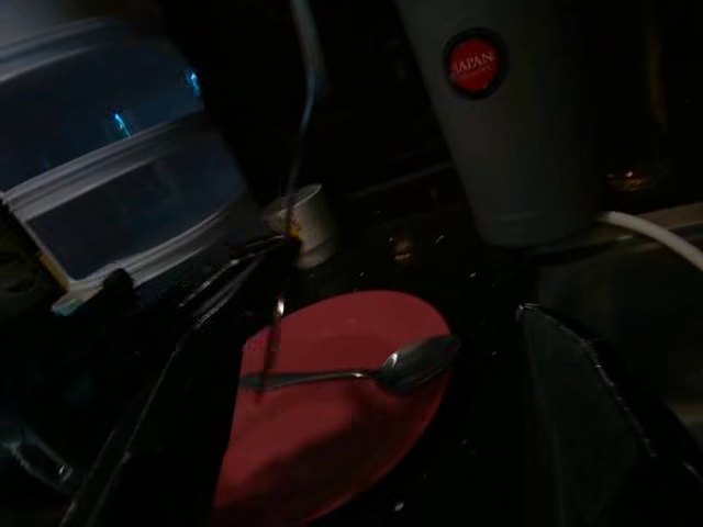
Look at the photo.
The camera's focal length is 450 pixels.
How long would a straight line from the point at x=578, y=180 to the point at x=304, y=393 be? [centimeters] About 26.5 centimetres
How long would a straight line from the point at x=613, y=238 to the point at x=136, y=436 be? [centimeters] About 39.3 centimetres
How long would a straight line from the point at x=352, y=326 to the point at x=326, y=367 be? [centimeters] About 4.3 centimetres
How far away does the point at x=578, y=180 sit from the point where this was shot? [centimeters] About 34.9 centimetres
